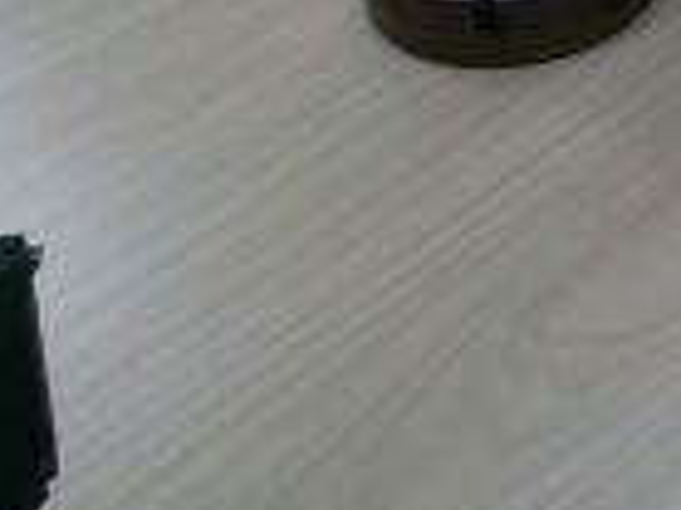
### What distance is the spot at pixel (x=404, y=90) from the camera at (centimetres)? Just the number.
34.2

### Is the spot at pixel (x=487, y=443) more than 20 centimetres from where the picture was taken? Yes or no?
yes

### Seen from the camera, which is farther off, the spot at pixel (x=654, y=36) or the spot at pixel (x=654, y=237)?
spot at pixel (x=654, y=36)

### Is the spot at pixel (x=56, y=267) less than 14 centimetres away from where the picture was taken? Yes or no?
no

### How far from the spot at pixel (x=619, y=478) is the spot at pixel (x=487, y=443) (centimetres)? Just the number.
3.1

